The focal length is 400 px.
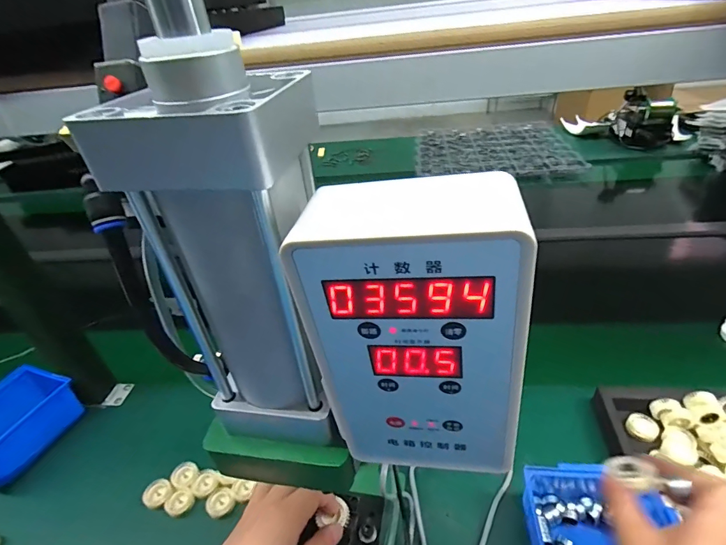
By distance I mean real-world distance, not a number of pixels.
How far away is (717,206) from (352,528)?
132.2 cm

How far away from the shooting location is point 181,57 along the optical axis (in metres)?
0.15

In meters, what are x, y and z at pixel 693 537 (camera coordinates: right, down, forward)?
(0.219, 0.175, 0.263)

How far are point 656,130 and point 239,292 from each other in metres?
1.44

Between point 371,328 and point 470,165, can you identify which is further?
point 470,165

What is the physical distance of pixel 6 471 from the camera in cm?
51.7

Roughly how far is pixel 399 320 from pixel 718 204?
54.70 inches

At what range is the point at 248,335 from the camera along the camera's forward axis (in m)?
0.21

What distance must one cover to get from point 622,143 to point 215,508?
1.46m

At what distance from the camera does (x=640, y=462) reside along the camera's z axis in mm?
338

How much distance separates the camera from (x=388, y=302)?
0.15m

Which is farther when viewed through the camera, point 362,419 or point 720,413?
point 720,413

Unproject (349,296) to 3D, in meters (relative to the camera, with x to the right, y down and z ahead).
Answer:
(-0.005, 0.009, 0.157)

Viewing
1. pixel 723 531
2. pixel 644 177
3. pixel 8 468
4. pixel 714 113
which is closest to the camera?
pixel 723 531

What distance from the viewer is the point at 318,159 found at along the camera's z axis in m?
1.47

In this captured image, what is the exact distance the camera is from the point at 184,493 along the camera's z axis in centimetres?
48.2

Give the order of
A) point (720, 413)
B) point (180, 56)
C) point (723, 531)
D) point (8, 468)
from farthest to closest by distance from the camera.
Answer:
1. point (8, 468)
2. point (720, 413)
3. point (723, 531)
4. point (180, 56)

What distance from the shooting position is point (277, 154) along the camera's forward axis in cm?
15.5

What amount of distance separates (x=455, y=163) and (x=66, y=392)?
114.2cm

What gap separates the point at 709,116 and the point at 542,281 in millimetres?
612

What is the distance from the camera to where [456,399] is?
0.610 feet

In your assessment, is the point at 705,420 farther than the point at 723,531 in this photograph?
Yes

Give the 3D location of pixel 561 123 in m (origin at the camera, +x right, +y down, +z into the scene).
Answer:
(0.721, -0.542, 1.443)
